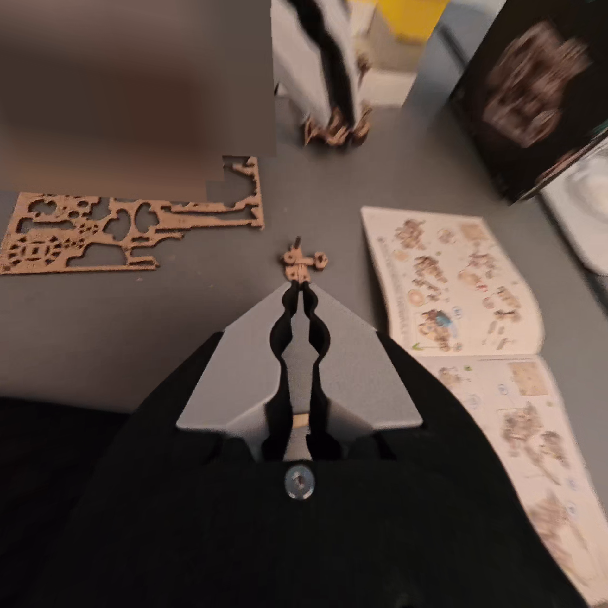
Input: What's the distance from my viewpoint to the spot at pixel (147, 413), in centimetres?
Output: Approx. 6.7 cm
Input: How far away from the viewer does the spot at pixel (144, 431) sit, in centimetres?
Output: Approx. 6.3 cm
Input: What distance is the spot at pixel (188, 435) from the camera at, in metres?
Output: Approx. 0.062 m
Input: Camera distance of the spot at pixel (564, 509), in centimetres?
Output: Approx. 17.6 cm
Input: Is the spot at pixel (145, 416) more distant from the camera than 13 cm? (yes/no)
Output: No
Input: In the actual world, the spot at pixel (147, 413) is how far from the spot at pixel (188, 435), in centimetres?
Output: Approx. 1.4 cm
